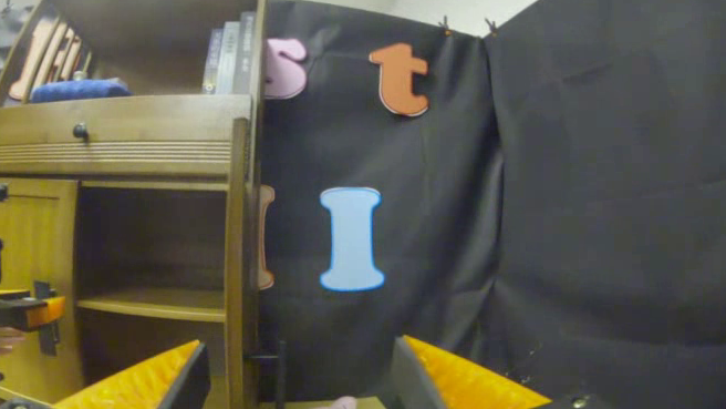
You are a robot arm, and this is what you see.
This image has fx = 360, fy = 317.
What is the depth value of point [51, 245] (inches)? roughly 15.4 inches
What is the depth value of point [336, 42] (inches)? roughly 40.6 inches
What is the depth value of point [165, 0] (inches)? roughly 25.6 inches
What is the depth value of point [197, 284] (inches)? roughly 30.3 inches
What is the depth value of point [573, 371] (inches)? roughly 27.9 inches
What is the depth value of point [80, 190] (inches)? roughly 16.8 inches
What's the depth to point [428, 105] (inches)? roughly 43.2 inches
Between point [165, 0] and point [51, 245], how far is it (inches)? roughly 28.1 inches
